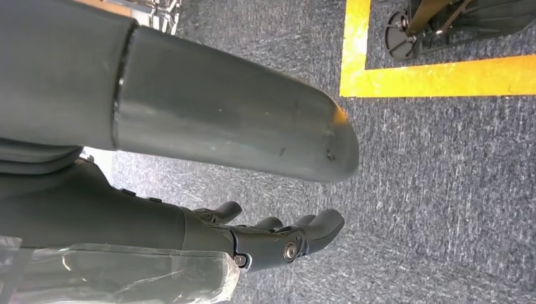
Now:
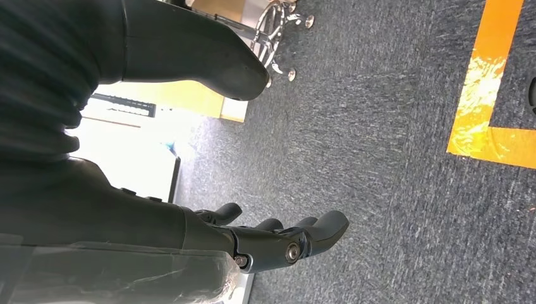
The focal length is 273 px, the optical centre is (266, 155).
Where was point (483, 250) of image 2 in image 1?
[373, 166]
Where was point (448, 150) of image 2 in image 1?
[340, 94]
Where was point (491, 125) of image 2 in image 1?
[366, 69]
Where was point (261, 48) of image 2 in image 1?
[161, 21]
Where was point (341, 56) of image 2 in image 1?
[242, 23]
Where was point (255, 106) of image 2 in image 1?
hidden
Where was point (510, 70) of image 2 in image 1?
[372, 23]
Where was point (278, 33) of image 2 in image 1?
[176, 5]
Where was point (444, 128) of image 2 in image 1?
[335, 76]
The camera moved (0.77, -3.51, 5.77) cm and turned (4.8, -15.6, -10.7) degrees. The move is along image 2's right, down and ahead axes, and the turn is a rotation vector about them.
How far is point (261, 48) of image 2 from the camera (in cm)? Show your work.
Match in image 1: (161, 21)
Lens distortion: small
With the camera's turn undone = (161, 21) rotated by (-4.8, 15.6, 10.7) degrees = (264, 45)
Shift in x = 264 - 261 = 3 px, too small to triangulate
Depth: about 134.4 cm
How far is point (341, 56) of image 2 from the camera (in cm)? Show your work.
Match in image 1: (242, 23)
Lens distortion: small
With the camera's turn undone = (242, 23) rotated by (-4.8, 15.6, 10.7) degrees = (339, 52)
Shift in y = 52 - 56 = -4 px, too small to triangulate
Depth: about 91.0 cm
